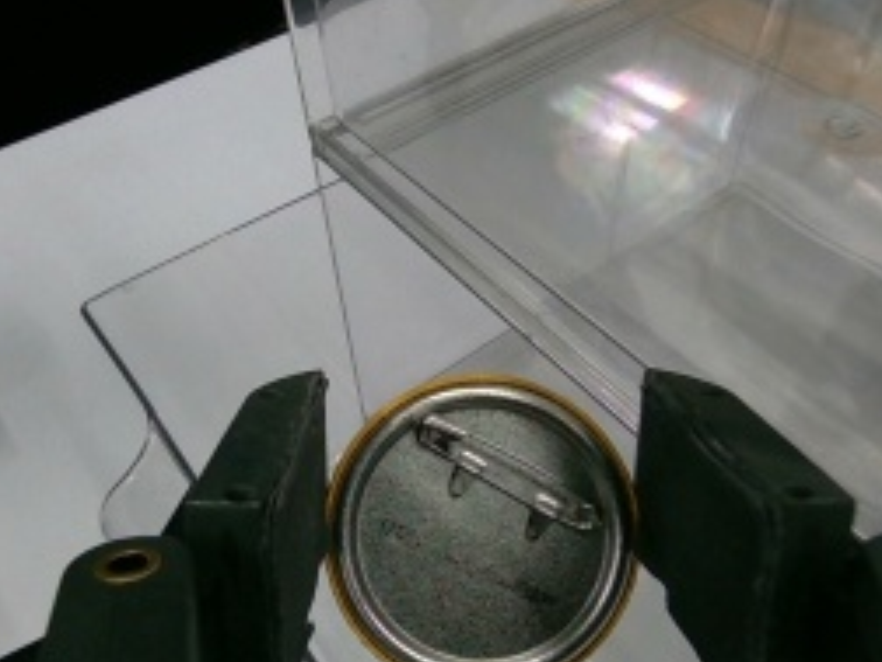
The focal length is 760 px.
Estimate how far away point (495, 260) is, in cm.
13.2
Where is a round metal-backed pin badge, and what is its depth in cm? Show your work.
Pixel: (477, 499)
Edges: (334, 534), (631, 534)
Apparent size = 631 - 334 = 297 px
Physical size ≈ 3.6 cm
Depth = focal length × physical size / apparent size = 760 × 3.6 / 297 = 9.2 cm
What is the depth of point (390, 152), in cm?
15.5
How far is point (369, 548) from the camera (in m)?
0.09
